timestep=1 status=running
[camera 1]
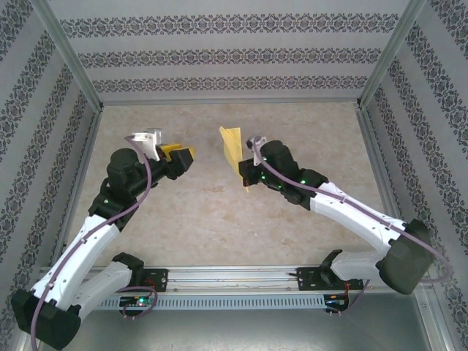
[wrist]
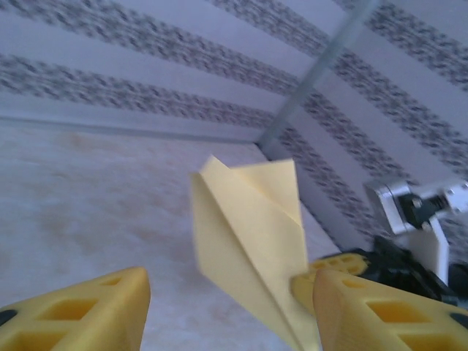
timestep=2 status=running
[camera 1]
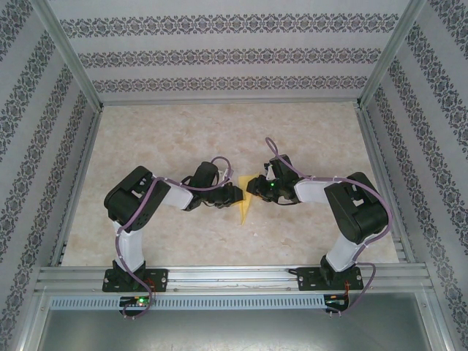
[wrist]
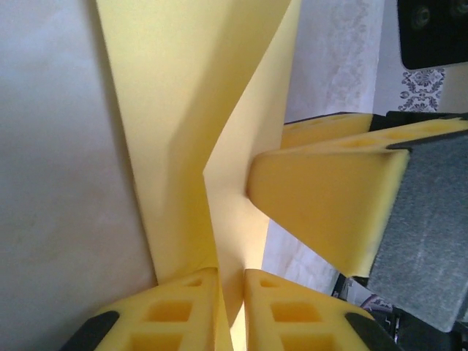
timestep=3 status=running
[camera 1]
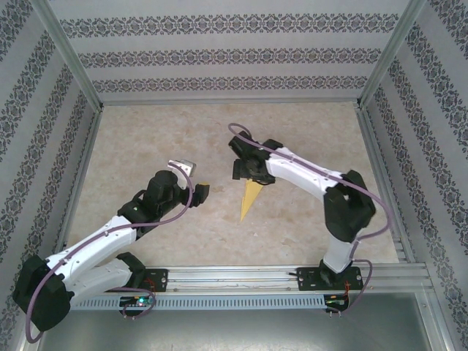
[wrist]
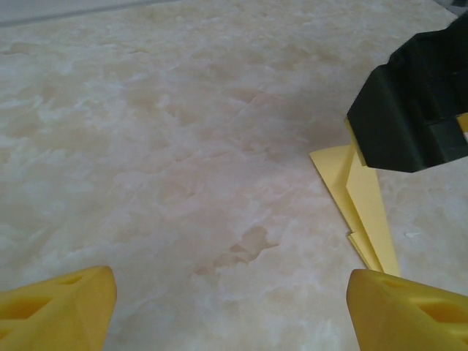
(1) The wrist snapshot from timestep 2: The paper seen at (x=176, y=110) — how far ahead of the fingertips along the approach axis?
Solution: ~9 mm
